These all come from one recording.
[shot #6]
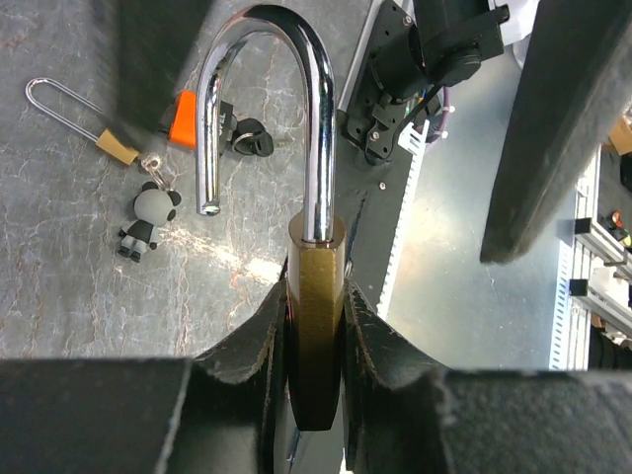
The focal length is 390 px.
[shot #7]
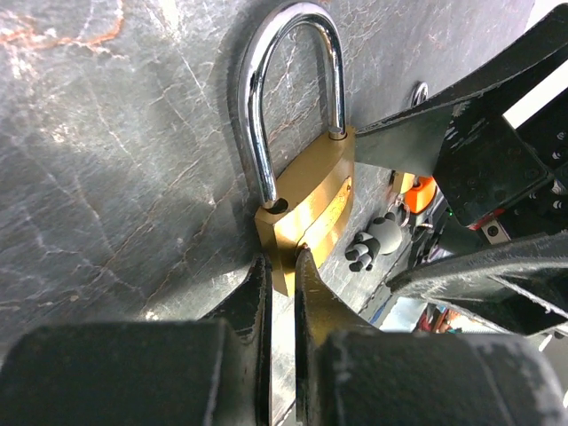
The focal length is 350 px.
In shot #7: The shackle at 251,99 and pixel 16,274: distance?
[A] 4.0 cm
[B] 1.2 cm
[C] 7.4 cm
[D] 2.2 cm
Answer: [C]
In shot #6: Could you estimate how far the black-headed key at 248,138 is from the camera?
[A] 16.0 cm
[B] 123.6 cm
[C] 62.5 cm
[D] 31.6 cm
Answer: [D]
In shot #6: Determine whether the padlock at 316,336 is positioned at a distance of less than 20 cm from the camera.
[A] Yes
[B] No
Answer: [A]
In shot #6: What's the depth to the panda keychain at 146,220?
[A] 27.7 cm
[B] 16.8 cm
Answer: [A]
